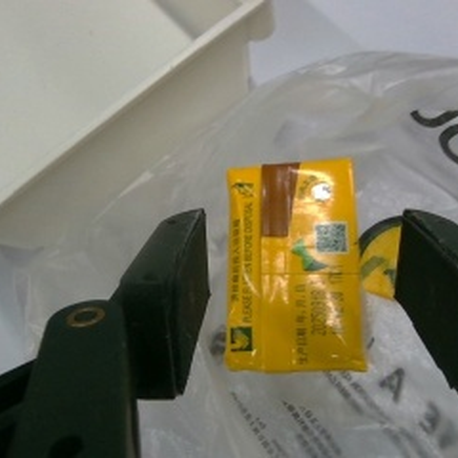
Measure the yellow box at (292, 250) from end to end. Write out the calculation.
Actual size ≈ 6.2 cm
Opposite edges: (291, 162), (295, 370)
Size in pixels = √((295 − 291)² + (370 − 162)²) = 208 px
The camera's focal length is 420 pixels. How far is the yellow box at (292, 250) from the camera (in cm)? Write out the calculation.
Distance from the camera = focal length × actual size ÷ size in pixels = 420 × 6.2 ÷ 208 = 12.5 cm
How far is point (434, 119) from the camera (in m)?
0.238
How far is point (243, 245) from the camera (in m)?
0.124
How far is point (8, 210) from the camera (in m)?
0.174
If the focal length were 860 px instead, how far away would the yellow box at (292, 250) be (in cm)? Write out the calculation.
Distance from the camera = focal length × actual size ÷ size in pixels = 860 × 6.2 ÷ 208 = 25.6 cm
